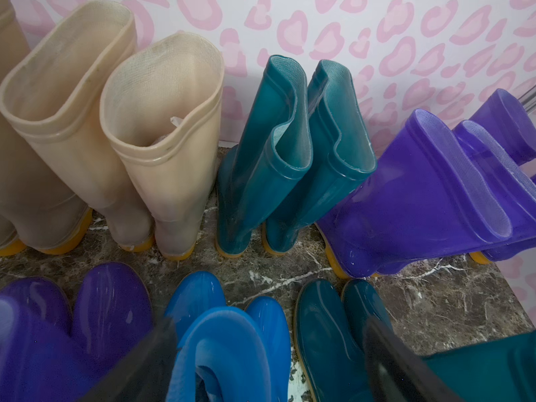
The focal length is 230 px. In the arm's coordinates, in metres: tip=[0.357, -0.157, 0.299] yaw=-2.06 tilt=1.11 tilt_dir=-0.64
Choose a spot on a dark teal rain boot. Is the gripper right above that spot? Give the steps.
Dark teal rain boot: pixel (263, 166)
Spot straight below the gripper: (257, 333)
Gap right in the image ≈ 0.008 m
Gap up in the image ≈ 0.123 m
Image right, in the arm's axes = (cos(yaw), sin(yaw)) = (cos(-2.06), sin(-2.06)) = (-0.470, -0.883)
Image up, in the arm's axes = (-sin(yaw), cos(yaw)) = (0.883, -0.470)
Move = gap right · image right + gap up · image up = 0.008 · (-0.470, -0.883) + 0.123 · (0.883, -0.470) = (0.105, -0.065) m
New position = tip + move = (0.357, -0.157) + (0.105, -0.065) = (0.462, -0.222) m
Distance to move = √(0.105² + (-0.065)²) = 0.123 m
Lined up (within 0.02 m)? 0.123 ≥ 0.02, so no
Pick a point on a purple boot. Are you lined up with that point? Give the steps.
Purple boot: pixel (424, 210)
Spot straight below the gripper: (257, 333)
Gap right in the image ≈ 0.214 m
Gap up in the image ≈ 0.132 m
Image right, in the arm's axes = (cos(yaw), sin(yaw)) = (cos(-2.06), sin(-2.06)) = (-0.470, -0.883)
Image up, in the arm's axes = (-sin(yaw), cos(yaw)) = (0.883, -0.470)
Move = gap right · image right + gap up · image up = 0.214 · (-0.470, -0.883) + 0.132 · (0.883, -0.470) = (0.016, -0.251) m
New position = tip + move = (0.357, -0.157) + (0.016, -0.251) = (0.373, -0.408) m
Distance to move = √(0.016² + (-0.251)²) = 0.252 m
Lined up (within 0.02 m)? 0.252 ≥ 0.02, so no
